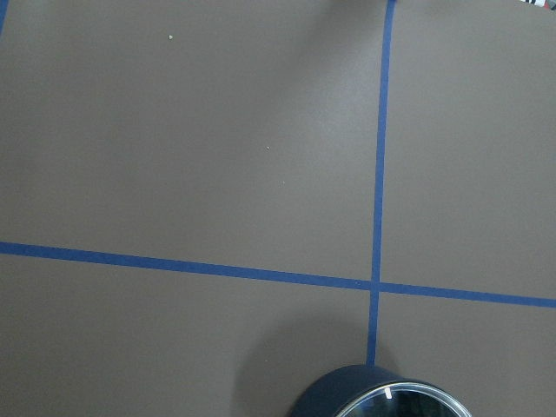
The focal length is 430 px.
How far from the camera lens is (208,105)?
0.429m

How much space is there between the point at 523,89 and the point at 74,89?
0.522 metres

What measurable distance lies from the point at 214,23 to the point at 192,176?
0.544 ft

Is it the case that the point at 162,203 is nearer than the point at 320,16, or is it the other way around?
the point at 162,203

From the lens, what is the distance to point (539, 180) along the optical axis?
536mm

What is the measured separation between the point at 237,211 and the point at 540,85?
43.3 cm

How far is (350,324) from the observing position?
440 millimetres

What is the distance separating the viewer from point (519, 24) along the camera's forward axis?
1.851ft

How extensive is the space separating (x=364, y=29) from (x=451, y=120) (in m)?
0.149

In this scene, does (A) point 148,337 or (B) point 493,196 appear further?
(B) point 493,196

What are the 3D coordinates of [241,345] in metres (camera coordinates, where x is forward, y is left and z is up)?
(0.406, 0.070, -0.131)

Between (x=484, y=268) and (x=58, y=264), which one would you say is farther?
(x=484, y=268)

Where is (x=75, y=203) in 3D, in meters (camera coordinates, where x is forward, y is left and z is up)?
(0.382, 0.216, 0.004)

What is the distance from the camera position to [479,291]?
1.603 feet

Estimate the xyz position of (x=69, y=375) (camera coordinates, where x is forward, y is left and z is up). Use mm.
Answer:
(362, 209, -144)

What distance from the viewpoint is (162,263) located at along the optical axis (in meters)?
0.397

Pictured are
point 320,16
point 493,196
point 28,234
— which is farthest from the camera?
point 493,196

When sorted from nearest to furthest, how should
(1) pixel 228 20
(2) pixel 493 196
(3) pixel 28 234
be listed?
(3) pixel 28 234
(1) pixel 228 20
(2) pixel 493 196

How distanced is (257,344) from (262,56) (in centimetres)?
29.8

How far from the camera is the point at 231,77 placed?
0.441 metres

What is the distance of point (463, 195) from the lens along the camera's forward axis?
1.643 feet

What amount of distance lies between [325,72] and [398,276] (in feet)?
0.785

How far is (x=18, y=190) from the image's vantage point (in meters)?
0.371
